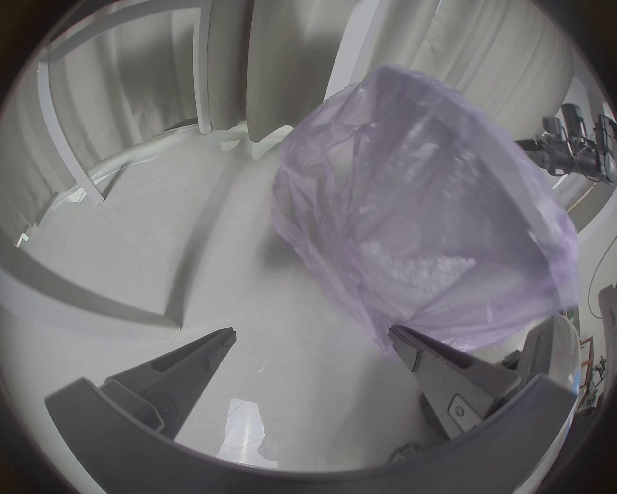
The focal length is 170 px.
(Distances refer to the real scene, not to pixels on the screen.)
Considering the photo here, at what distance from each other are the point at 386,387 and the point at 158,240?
41.5 cm

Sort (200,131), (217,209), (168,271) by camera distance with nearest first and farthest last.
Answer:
(168,271)
(217,209)
(200,131)

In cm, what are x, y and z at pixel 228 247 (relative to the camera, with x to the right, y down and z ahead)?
(-12.2, 0.0, 23.8)

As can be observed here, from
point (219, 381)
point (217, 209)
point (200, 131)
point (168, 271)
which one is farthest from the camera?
point (200, 131)

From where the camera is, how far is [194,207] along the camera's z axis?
0.842ft

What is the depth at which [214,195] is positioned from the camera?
0.912 feet

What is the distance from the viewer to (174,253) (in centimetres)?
21.3

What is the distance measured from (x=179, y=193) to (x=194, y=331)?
25.3 cm

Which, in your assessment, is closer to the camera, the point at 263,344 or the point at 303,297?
the point at 263,344

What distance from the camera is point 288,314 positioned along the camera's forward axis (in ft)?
0.70

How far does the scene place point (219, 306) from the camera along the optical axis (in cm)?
19.8

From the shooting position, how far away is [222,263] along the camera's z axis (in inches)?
8.89

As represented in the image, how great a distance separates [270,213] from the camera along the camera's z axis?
0.28 metres

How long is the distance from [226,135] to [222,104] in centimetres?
9.8

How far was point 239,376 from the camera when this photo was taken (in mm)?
162

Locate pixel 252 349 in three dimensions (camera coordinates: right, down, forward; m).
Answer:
(-0.070, 0.127, 0.182)

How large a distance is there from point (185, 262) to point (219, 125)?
13.71 inches

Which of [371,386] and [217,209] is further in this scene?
[217,209]

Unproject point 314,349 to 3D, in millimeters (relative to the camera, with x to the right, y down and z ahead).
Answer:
(8, 132, 196)

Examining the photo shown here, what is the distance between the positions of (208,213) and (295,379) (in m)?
0.29

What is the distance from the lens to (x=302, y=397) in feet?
0.53

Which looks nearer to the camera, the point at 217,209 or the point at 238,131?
the point at 217,209

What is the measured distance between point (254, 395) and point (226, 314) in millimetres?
109
